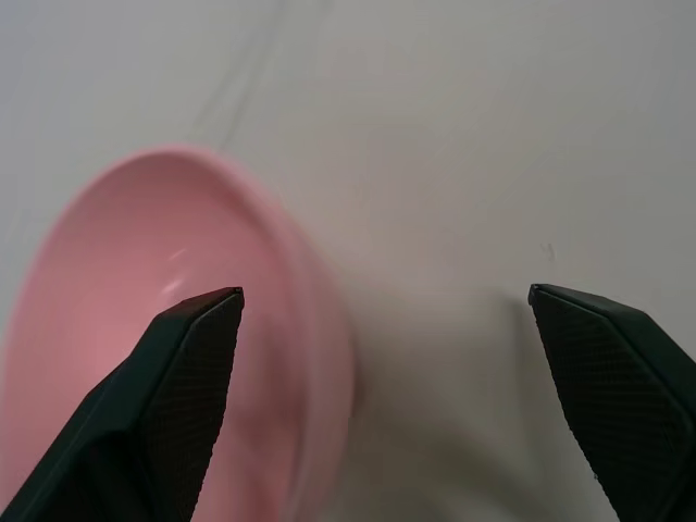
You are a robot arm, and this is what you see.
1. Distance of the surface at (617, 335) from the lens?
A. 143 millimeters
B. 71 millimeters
B
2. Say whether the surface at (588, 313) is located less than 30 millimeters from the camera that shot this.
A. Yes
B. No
B
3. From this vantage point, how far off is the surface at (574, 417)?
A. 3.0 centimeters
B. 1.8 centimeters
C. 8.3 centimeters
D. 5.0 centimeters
C
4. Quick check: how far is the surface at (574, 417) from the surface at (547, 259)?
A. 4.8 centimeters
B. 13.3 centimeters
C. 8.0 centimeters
A
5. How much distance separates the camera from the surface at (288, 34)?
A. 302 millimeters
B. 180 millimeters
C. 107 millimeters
B
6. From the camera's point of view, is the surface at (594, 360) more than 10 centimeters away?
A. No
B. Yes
A
